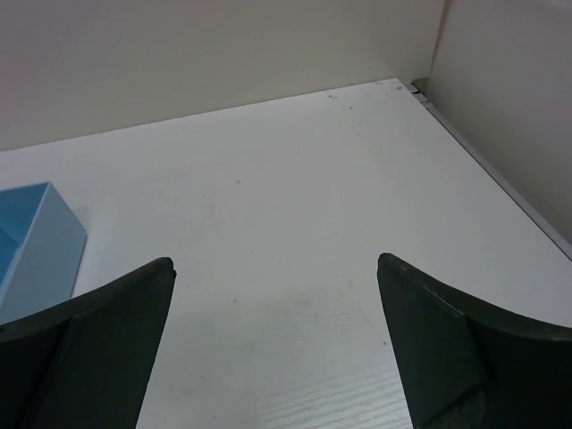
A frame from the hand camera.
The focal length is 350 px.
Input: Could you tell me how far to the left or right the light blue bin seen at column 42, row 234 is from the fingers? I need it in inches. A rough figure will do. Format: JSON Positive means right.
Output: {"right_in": -8}
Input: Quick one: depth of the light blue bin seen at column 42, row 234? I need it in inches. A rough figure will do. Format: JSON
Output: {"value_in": 11}
